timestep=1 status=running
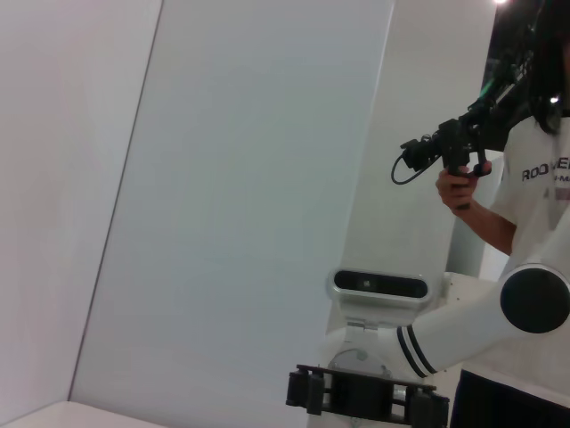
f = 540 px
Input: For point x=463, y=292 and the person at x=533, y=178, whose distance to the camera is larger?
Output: point x=463, y=292
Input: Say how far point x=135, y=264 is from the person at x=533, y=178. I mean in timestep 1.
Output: around 77.4 cm
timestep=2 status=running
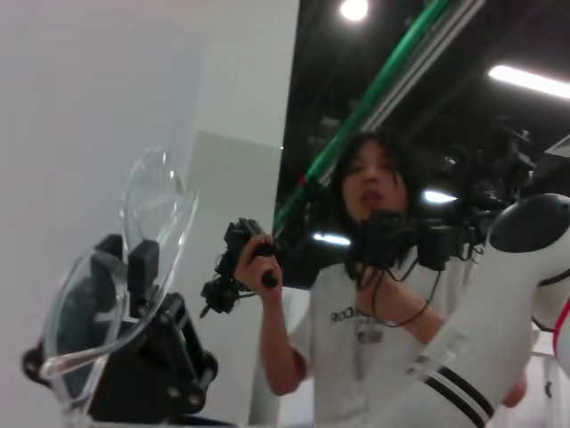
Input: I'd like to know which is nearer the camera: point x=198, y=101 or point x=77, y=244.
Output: point x=77, y=244
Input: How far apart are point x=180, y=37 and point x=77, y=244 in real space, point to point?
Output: around 39.1 cm
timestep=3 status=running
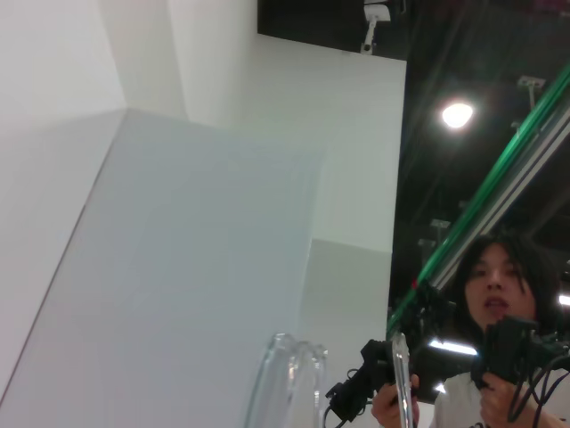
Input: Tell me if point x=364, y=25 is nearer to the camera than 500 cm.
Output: yep
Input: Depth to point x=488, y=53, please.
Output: around 339.9 cm
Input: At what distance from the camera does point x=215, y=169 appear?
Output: around 98.0 cm
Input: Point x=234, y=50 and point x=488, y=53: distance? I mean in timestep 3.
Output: around 196.6 cm
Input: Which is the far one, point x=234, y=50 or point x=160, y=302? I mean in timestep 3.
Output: point x=234, y=50
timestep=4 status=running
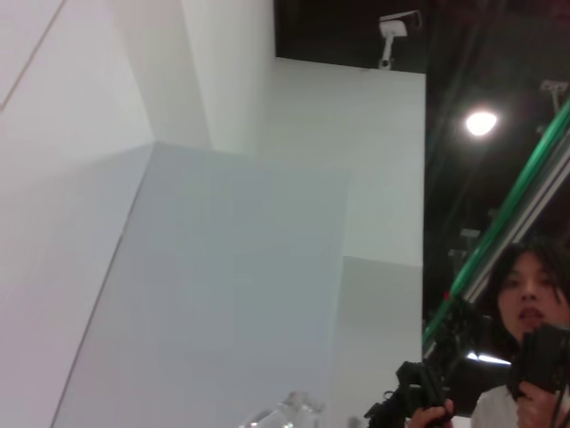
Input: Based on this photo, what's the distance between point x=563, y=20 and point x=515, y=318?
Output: around 261.4 cm
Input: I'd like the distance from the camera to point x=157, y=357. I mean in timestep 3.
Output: around 79.2 cm
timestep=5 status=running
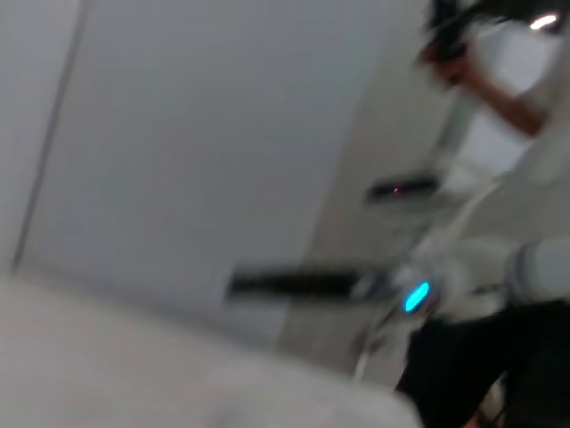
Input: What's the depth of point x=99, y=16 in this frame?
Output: around 70.1 cm
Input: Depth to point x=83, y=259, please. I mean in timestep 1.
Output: around 82.0 cm
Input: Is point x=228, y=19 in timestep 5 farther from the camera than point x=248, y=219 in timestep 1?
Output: nope
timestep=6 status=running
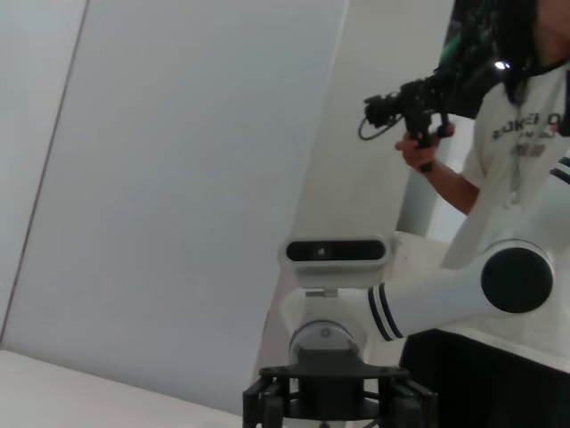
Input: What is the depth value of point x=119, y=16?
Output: around 82.9 cm
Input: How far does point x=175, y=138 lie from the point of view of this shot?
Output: around 82.6 cm
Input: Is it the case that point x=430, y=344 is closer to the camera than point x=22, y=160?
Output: nope
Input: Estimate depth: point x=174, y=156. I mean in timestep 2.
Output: around 82.9 cm
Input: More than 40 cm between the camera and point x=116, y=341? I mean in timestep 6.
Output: yep
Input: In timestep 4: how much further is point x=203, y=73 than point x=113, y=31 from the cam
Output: around 56.5 cm
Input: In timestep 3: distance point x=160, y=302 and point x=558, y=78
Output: around 283.4 cm
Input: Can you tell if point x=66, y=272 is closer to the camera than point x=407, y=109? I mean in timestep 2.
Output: yep
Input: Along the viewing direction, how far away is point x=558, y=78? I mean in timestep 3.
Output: around 294.3 cm
